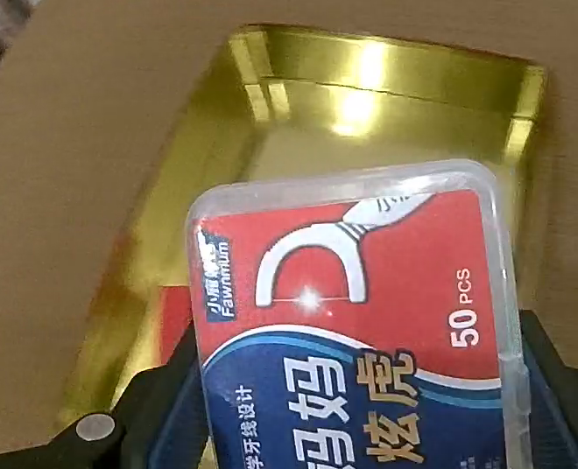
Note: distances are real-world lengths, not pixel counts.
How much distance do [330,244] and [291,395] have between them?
0.093ft

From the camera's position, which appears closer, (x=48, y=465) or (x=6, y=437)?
(x=48, y=465)

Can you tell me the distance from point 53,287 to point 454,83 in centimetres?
26.1

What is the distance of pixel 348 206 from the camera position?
0.319ft

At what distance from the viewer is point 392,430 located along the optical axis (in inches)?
3.58

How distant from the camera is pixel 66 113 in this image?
14.57 inches

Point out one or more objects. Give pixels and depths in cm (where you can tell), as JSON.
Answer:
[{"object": "clear plastic dental-floss box", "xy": [362, 393]}, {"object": "shiny gold tin", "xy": [370, 113], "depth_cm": 30.4}]

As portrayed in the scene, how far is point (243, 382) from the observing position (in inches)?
3.80

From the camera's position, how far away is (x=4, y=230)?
0.334 metres

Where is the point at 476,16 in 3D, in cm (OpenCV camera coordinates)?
(12.5, -14.8, 32.8)

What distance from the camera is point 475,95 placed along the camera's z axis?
10.81 inches

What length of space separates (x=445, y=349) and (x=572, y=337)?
177 mm

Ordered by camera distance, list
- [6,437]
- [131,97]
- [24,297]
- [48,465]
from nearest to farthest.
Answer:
[48,465] → [6,437] → [24,297] → [131,97]

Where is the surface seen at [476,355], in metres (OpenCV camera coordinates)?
(0.033, 0.022, 0.091)

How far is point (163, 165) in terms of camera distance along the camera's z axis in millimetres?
260

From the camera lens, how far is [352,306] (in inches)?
3.73

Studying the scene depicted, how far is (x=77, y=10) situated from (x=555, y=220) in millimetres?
424

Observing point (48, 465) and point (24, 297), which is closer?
point (48, 465)
